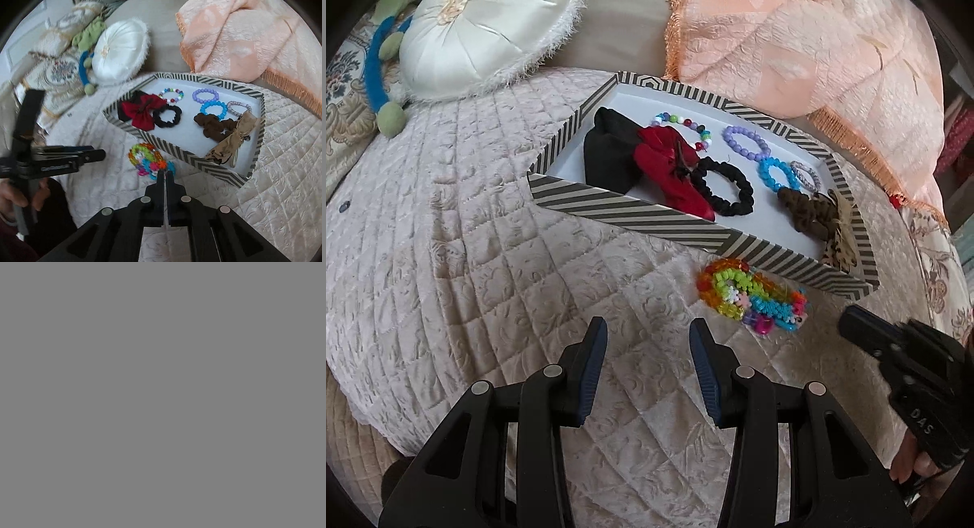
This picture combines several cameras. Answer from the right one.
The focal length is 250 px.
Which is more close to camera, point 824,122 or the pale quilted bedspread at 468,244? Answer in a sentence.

Of point 824,122 and the pale quilted bedspread at 468,244, the lower depth value goes to the pale quilted bedspread at 468,244.

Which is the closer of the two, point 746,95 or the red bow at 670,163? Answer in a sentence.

Between point 746,95 and the red bow at 670,163, the one more in the foreground is the red bow at 670,163.

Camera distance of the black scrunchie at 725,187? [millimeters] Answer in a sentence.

The picture puts the black scrunchie at 725,187 at a depth of 224 millimeters.

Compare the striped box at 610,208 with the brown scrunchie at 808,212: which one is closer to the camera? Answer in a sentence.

Between the striped box at 610,208 and the brown scrunchie at 808,212, the one that comes first in depth is the striped box.

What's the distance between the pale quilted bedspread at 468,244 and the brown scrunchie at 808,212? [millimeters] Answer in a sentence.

From the pale quilted bedspread at 468,244 to the brown scrunchie at 808,212 it is 303 millimeters.

